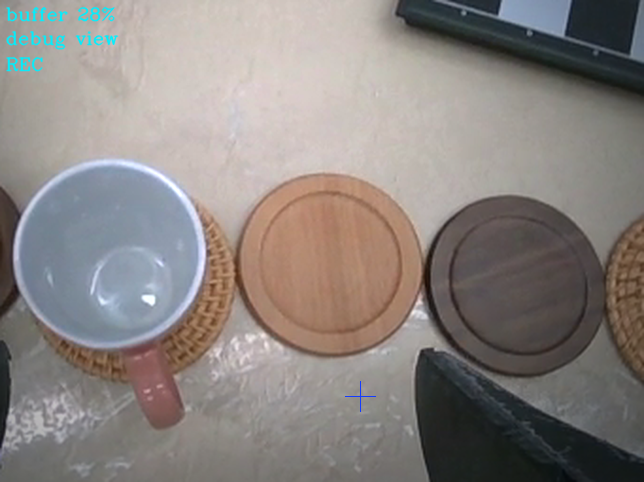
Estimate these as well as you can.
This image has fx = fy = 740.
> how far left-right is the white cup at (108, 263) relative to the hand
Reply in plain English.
In the left-right direction, the white cup at (108, 263) is displaced from the claw by 5.7 centimeters left.
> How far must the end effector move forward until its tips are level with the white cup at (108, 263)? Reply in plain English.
Measured along the approach axis, the fingertips are short of the white cup at (108, 263) by 14.0 centimeters.
